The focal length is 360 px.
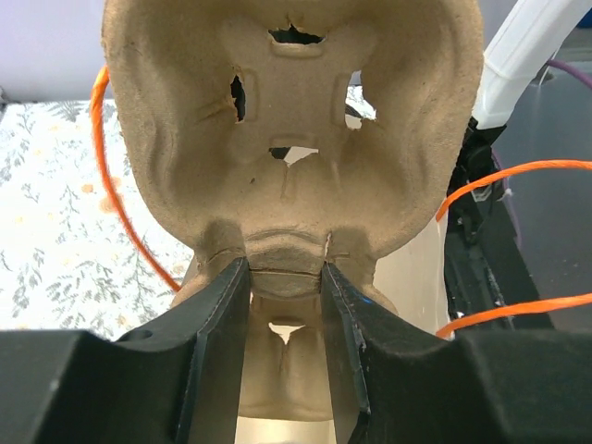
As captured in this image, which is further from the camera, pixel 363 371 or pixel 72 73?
pixel 72 73

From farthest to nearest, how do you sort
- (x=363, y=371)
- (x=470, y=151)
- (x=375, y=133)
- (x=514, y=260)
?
(x=514, y=260)
(x=470, y=151)
(x=375, y=133)
(x=363, y=371)

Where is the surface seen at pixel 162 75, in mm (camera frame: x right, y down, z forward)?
(-38, -45, 108)

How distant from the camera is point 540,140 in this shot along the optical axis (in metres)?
0.637

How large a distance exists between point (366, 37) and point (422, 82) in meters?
0.029

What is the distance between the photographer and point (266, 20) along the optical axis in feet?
0.396

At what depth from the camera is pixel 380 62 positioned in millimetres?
121

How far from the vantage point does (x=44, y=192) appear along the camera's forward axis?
1.876ft

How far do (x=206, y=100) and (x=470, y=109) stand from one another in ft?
0.282

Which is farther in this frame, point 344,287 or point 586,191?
point 586,191

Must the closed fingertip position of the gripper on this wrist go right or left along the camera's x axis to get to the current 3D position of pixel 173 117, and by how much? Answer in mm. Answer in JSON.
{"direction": "left", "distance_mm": 35}

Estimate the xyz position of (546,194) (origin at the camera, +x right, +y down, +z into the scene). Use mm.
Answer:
(414, -49, 577)

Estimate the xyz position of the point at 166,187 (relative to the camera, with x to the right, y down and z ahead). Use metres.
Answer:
(-0.042, -0.013, 0.126)

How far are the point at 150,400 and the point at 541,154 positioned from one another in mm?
744

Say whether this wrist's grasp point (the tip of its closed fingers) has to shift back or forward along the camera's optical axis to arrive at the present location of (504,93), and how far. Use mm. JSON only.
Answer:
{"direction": "forward", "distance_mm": 265}

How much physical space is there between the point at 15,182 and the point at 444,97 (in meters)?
0.686

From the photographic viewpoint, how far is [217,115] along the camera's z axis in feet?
0.449

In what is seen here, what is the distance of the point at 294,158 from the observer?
15.6 cm

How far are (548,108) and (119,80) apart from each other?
2.654 ft

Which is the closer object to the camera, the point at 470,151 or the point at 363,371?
the point at 363,371

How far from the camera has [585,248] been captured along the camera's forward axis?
525 mm

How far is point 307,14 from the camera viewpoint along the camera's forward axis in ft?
0.375

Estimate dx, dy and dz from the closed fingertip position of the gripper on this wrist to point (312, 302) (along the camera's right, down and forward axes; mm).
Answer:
(11, 15, 5)

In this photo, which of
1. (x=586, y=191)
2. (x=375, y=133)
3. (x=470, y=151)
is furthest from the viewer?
(x=586, y=191)

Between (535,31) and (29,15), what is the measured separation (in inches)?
28.74

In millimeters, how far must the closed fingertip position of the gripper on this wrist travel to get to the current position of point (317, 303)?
21

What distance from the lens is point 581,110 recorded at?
0.678m
